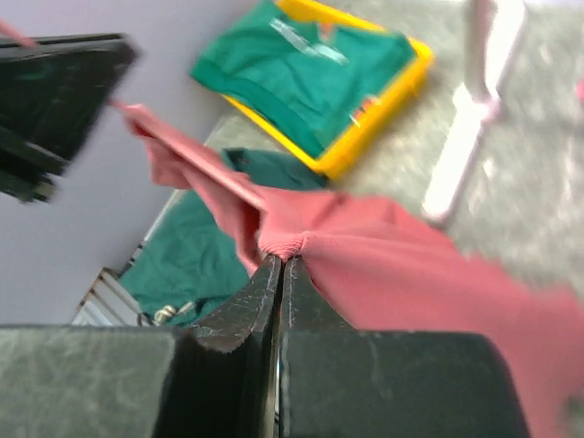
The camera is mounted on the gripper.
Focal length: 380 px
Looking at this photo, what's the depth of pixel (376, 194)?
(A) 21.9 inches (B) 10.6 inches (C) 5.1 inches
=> (A)
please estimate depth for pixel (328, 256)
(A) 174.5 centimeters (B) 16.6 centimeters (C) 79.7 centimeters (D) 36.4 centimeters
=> (B)
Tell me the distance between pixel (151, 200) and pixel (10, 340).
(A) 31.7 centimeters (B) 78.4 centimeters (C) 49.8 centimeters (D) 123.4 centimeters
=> (B)
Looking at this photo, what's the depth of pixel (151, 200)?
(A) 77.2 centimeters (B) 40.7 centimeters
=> (A)
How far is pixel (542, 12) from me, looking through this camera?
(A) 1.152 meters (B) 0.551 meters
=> (B)
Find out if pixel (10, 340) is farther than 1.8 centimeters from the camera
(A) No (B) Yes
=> (B)
